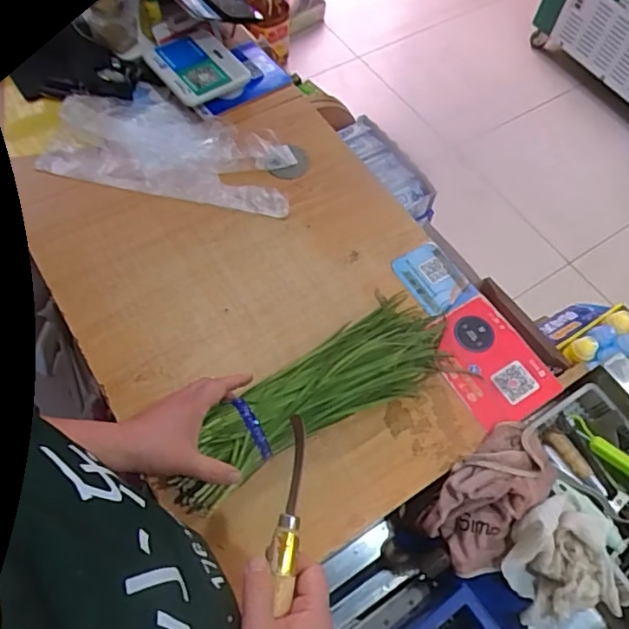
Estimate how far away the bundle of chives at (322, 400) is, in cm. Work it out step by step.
Edges: (170, 487), (439, 323)
True span ≈ 35.5 cm
Span in the image = sqrt((439 - 170)^2 + (487 - 323)^2) = 315 px
Focal length ≈ 570 px
Distance = focal length * true span / span in the image = 570 * 35.5 / 315 = 64.2 cm
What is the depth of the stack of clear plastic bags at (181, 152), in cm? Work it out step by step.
Edges: (60, 118), (295, 166)
True span ≈ 35.5 cm
Span in the image = sqrt((295 - 60)^2 + (166 - 118)^2) = 240 px
Distance = focal length * true span / span in the image = 570 * 35.5 / 240 = 84.3 cm
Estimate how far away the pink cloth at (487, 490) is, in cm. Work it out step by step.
Edges: (536, 431), (449, 558)
True span ≈ 17.3 cm
Span in the image = sqrt((536 - 449)^2 + (558 - 431)^2) = 154 px
Distance = focal length * true span / span in the image = 570 * 17.3 / 154 = 64.0 cm
